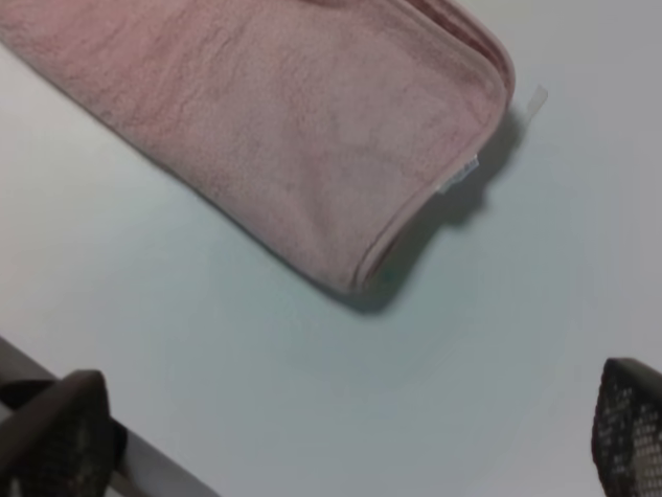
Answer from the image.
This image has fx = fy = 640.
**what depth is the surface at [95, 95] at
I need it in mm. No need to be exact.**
The camera is separated from the surface at [95, 95] by 354 mm.

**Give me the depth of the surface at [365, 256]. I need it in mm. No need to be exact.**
In camera coordinates, the surface at [365, 256] has a depth of 334 mm.

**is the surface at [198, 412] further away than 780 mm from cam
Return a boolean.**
False

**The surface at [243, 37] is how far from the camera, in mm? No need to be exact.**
In camera coordinates, the surface at [243, 37] has a depth of 358 mm.

